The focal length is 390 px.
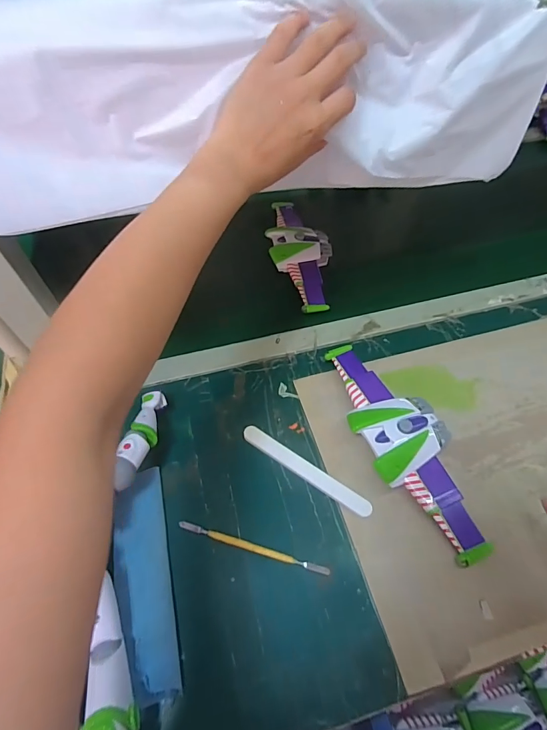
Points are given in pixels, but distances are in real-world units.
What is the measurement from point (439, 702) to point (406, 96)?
28.56 inches

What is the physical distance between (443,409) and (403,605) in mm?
242

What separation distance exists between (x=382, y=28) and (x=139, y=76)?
190 millimetres

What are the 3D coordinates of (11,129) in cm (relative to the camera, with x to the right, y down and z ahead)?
(-18.3, -16.4, 26.9)

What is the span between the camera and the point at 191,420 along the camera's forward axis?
0.505 meters

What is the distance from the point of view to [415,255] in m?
1.200

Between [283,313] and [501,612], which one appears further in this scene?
[283,313]

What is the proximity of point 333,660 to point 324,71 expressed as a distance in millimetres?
498

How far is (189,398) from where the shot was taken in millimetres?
524

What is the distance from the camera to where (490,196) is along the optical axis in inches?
45.49

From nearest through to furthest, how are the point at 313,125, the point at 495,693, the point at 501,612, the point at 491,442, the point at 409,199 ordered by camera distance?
1. the point at 313,125
2. the point at 501,612
3. the point at 491,442
4. the point at 495,693
5. the point at 409,199

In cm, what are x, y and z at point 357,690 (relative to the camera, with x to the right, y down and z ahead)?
(7.7, 29.7, 35.3)

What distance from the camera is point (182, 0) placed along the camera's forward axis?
0.255 metres

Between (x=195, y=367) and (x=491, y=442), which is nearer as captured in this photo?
(x=491, y=442)

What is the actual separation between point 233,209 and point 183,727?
17.43 inches

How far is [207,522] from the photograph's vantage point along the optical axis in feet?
1.419

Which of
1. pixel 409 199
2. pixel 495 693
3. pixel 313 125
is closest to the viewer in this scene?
pixel 313 125

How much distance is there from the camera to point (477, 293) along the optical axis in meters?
0.628

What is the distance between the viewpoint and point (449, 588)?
1.287 feet

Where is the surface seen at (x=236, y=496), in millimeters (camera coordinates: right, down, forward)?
(-43, 154, 451)

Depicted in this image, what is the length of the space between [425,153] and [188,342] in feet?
1.313

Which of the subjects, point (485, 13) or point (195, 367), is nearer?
point (485, 13)

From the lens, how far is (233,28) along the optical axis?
0.271m
